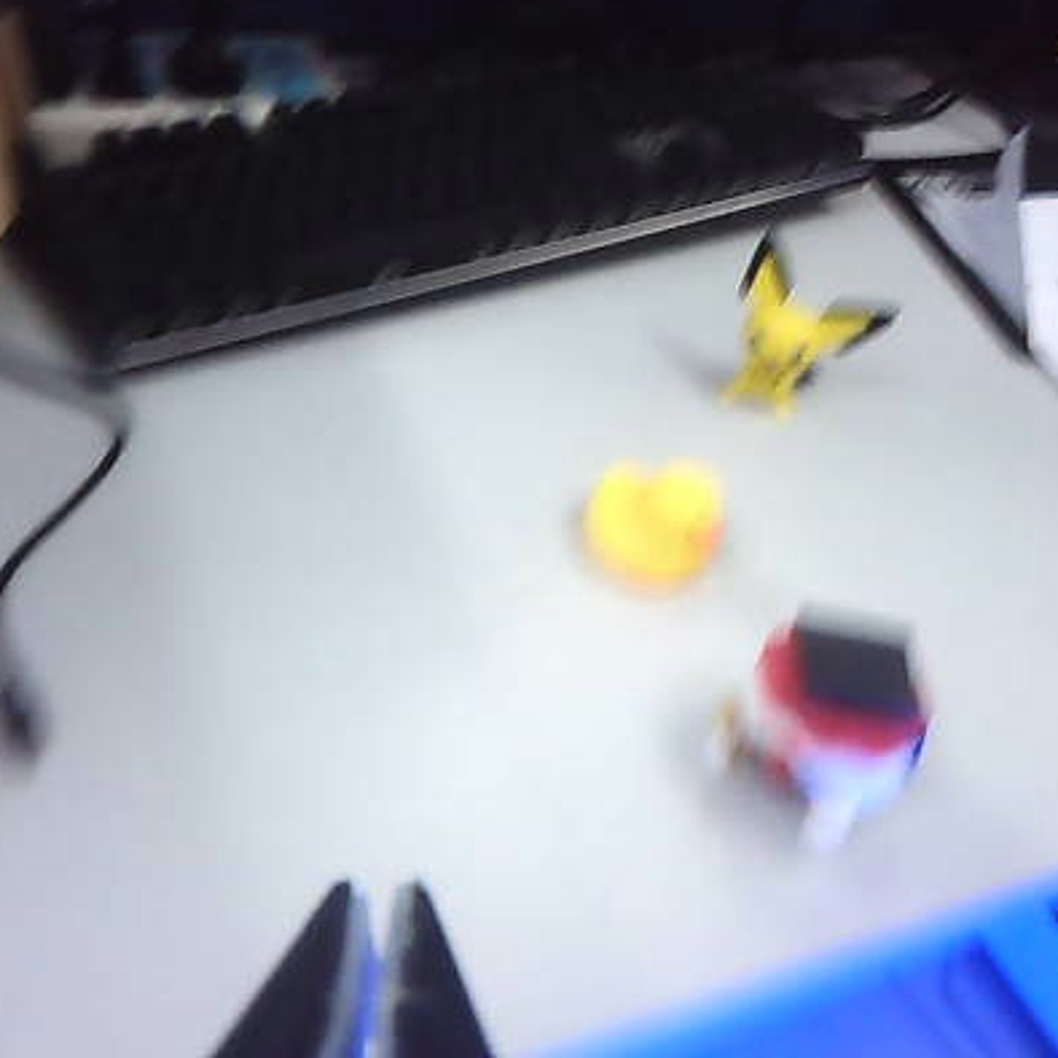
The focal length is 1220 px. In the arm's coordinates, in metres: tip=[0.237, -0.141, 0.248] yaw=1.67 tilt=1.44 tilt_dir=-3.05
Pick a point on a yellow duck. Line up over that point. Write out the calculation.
Yellow duck: pixel (656, 524)
Spot straight below the gripper: below the image
Offset right in the image ≈ 0.082 m
Offset up in the image ≈ 0.276 m
Image right, in the arm's axes = (cos(yaw), sin(yaw)) = (cos(1.67), sin(1.67)) = (-0.099, 0.995)
Image up, in the arm's axes = (-sin(yaw), cos(yaw)) = (-0.995, -0.099)
Move = offset right × image right + offset up × image up = 0.082 × (-0.099, 0.995) + 0.276 × (-0.995, -0.099) = (-0.283, 0.054) m
Goal = tip + move = (0.237, -0.141) + (-0.283, 0.054) = (-0.046, -0.087) m
Length of the move = √((-0.283)² + 0.054²) = 0.288 m
Lined up before moving (within 0.02 m)? 0.288 ≥ 0.02, so no
